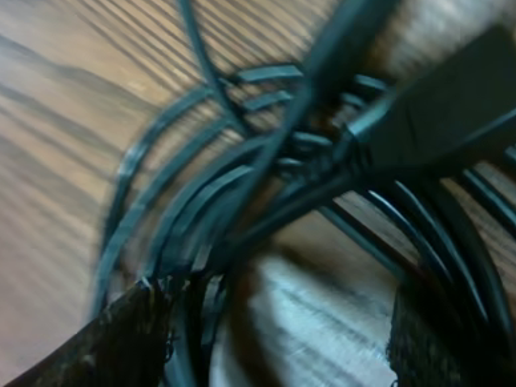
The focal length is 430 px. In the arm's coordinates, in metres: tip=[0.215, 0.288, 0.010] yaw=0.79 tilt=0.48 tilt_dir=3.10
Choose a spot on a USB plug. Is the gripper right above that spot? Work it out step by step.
USB plug: at (480, 101)
Where the gripper would land: (310, 272)
Gap right in the picture ≈ 0.038 m
Gap up in the picture ≈ 0.044 m
Picture right, in the arm's axes = (cos(yaw), sin(yaw)) = (cos(0.79), sin(0.79)) = (0.704, 0.710)
Picture up, in the arm's axes = (-sin(yaw), cos(yaw)) = (-0.710, 0.704)
Move = gap right × picture right + gap up × picture up = 0.038 × (0.704, 0.710) + 0.044 × (-0.710, 0.704) = (-0.004, 0.058) m
New position = tip + move = (0.215, 0.288) + (-0.004, 0.058) = (0.211, 0.346) m
Length of the move = √((-0.004)² + 0.058²) = 0.058 m
Lined up (within 0.02 m)? 0.058 ≥ 0.02, so no
